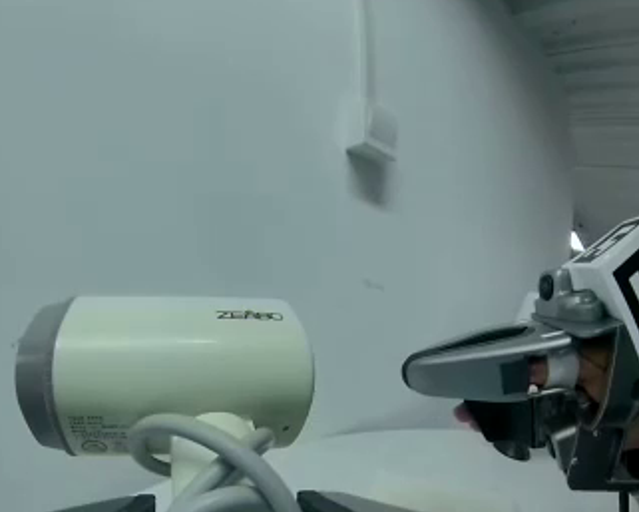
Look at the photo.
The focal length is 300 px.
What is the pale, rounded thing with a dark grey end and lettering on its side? It's a hair dryer.
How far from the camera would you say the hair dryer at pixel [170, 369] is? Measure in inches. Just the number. 3.4
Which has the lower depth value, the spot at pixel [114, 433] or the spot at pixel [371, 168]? spot at pixel [114, 433]
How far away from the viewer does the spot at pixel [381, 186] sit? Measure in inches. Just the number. 23.7
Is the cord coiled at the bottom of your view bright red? No, it's grey.
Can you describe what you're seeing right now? A pale hair dryer with a looped grey cord is in front of a plain light wall, with another gripper device reaching in from the right.
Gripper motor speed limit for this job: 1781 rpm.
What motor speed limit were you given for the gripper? 1781 rpm
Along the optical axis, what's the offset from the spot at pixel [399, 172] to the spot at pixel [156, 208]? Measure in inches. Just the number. -11.2
